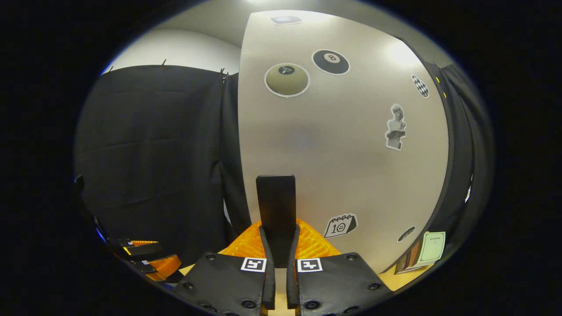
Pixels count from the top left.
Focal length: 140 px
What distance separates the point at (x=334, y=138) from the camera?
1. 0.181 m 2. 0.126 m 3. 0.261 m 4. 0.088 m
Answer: 2. 0.126 m
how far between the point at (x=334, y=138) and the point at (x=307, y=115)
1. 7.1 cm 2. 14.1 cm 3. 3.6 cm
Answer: 3. 3.6 cm
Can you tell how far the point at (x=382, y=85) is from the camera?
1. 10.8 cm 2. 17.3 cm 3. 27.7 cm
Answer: 1. 10.8 cm
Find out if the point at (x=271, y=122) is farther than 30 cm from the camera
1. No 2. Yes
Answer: 1. No
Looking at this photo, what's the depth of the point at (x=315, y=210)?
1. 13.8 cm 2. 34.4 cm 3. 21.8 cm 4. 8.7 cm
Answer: 1. 13.8 cm
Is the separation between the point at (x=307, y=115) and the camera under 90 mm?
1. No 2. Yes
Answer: 1. No
